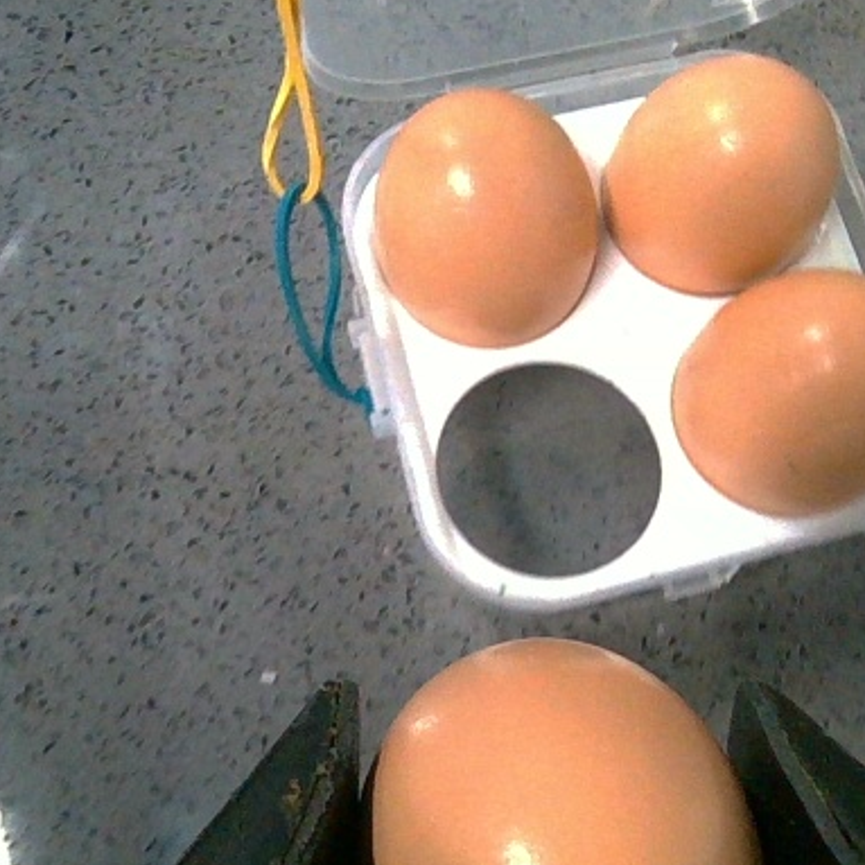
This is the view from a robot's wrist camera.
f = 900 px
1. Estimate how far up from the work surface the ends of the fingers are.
The fingertips are 8.0 centimeters off the work surface.
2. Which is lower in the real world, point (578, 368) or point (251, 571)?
The one that's lower is point (251, 571).
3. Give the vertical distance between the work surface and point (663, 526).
Measured up from the work surface, point (663, 526) is at 3.2 centimeters.
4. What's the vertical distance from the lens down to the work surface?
The camera is 18.3 centimeters above the work surface.
